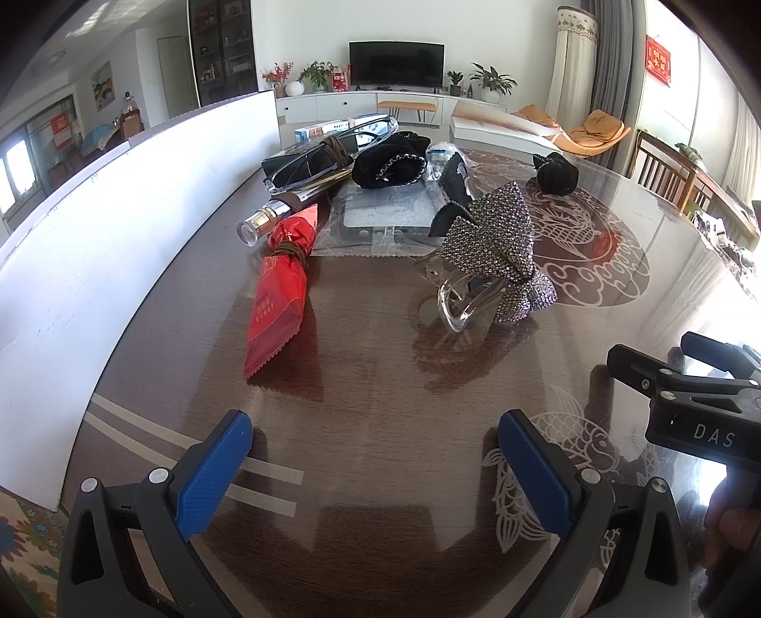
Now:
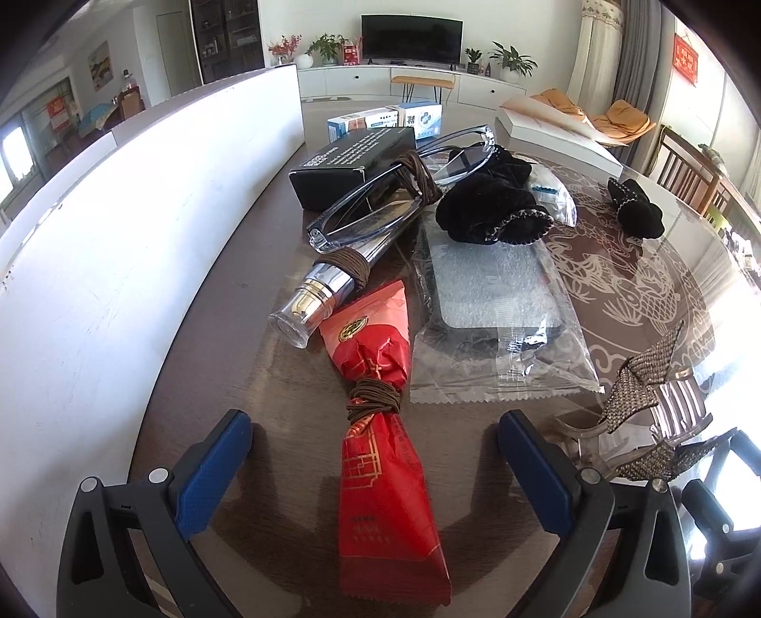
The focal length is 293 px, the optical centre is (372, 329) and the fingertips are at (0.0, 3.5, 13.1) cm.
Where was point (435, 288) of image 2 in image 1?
[344, 212]
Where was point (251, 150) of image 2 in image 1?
[236, 150]
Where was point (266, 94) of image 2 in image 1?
[249, 113]
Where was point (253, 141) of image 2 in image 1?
[237, 146]
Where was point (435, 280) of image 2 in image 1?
[345, 208]
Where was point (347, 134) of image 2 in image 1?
[308, 139]
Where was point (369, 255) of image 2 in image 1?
[303, 197]
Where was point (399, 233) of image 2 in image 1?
[327, 187]
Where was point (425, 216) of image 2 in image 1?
[349, 179]
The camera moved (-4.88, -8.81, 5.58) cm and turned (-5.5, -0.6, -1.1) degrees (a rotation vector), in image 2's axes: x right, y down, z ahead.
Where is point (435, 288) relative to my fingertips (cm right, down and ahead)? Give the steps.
In image 1: (344, 212)
Lens distortion: too large to triangulate
Estimated depth ≈ 14.4 cm
Right of the camera = (x - centre x) * depth / focal length = (435 - 372) * 14.4 / 293 = 3.1 cm
Down from the camera = (y - centre y) * depth / focal length = (288 - 329) * 14.4 / 293 = -2.0 cm
Offset = (right, down, depth) - fingertips = (3.1, -2.0, 14.4) - (0.0, 3.5, 13.1) = (3.1, -5.5, 1.3) cm
Between the fingers? no
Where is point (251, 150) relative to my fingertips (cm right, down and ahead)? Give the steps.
In image 1: (236, 150)
Lens distortion: too large to triangulate
Estimated depth ≈ 18.3 cm
Right of the camera ≈ -9.4 cm
Down from the camera ≈ -14.0 cm
Offset = (right, down, depth) - fingertips = (-9.4, -14.0, 18.3) - (0.0, 3.5, 13.1) = (-9.4, -17.5, 5.2) cm
Between the fingers? no
